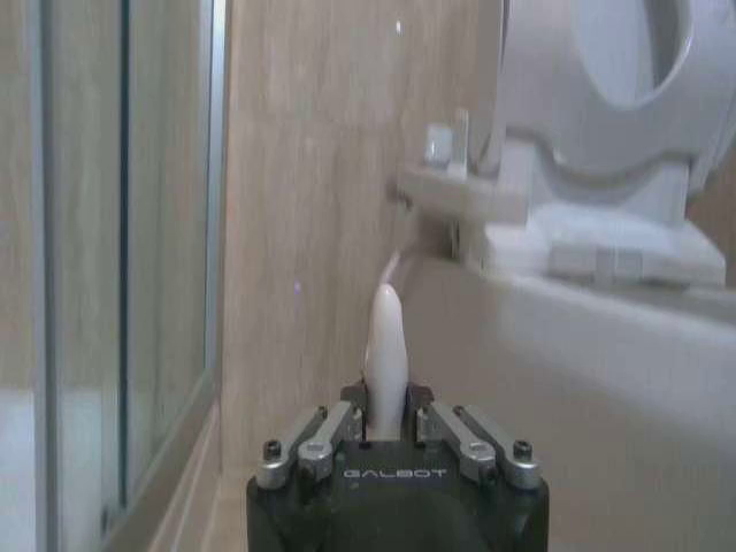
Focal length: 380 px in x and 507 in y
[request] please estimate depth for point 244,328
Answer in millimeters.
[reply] 776 millimeters
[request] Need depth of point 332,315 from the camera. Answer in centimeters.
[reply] 81.6 centimeters
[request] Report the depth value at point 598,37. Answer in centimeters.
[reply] 57.4 centimeters
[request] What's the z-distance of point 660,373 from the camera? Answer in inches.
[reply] 12.3 inches
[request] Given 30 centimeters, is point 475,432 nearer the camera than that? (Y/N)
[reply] Y
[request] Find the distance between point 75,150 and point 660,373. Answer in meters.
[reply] 0.521 meters
